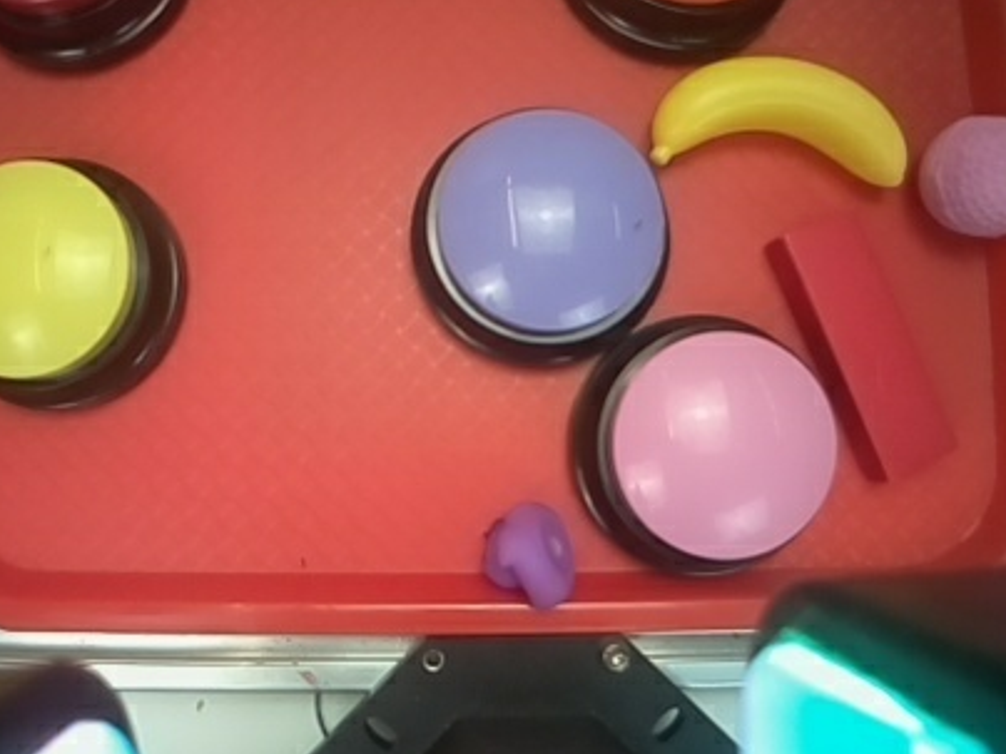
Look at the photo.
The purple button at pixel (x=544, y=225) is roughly 8 cm across.
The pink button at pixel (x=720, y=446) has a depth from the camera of 25 cm.
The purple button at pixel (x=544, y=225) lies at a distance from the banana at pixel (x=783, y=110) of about 9 cm.
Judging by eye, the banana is 27 cm from the camera.
